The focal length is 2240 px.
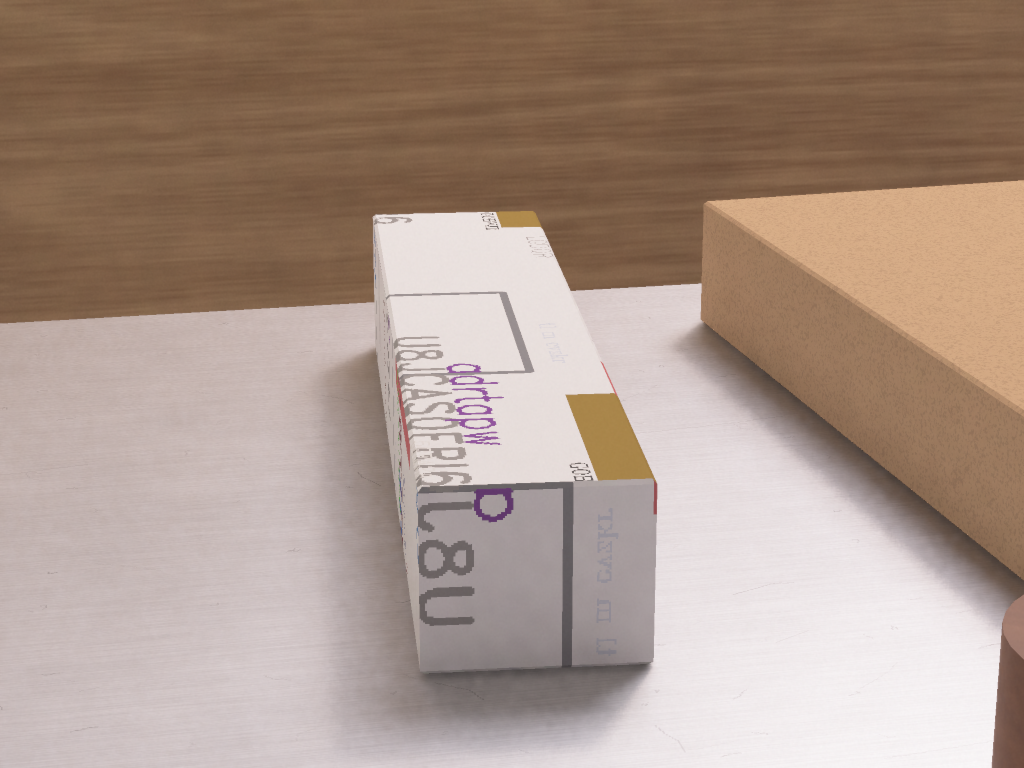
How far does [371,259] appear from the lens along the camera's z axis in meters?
0.887

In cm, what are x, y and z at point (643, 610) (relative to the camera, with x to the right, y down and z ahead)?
(2.4, 4.1, 40.2)

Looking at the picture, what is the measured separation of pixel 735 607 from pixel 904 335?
0.088m

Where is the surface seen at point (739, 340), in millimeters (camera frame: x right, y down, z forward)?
(59, -11, 583)

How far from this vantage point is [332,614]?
0.427m

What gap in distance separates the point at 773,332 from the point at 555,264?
64mm

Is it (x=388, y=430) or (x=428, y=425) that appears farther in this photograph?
(x=388, y=430)

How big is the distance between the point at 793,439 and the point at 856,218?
0.282 ft

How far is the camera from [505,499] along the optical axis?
0.393 metres

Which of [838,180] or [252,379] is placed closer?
[252,379]

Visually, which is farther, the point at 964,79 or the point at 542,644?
the point at 964,79

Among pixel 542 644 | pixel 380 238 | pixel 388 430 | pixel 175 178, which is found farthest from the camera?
pixel 175 178

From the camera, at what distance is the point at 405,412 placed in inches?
16.97

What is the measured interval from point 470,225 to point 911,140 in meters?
0.397

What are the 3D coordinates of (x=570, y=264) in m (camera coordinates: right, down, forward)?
(0.024, -0.048, 0.905)

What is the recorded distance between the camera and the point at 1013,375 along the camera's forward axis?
1.500 ft

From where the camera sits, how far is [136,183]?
0.858 meters

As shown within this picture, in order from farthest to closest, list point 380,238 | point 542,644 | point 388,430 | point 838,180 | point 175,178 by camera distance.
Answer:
1. point 838,180
2. point 175,178
3. point 380,238
4. point 388,430
5. point 542,644

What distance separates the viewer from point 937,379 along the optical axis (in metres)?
0.471

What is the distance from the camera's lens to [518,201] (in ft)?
2.926

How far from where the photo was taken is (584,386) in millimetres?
444

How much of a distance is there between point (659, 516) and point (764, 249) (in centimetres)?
11.0

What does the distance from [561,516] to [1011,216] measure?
23.5 centimetres
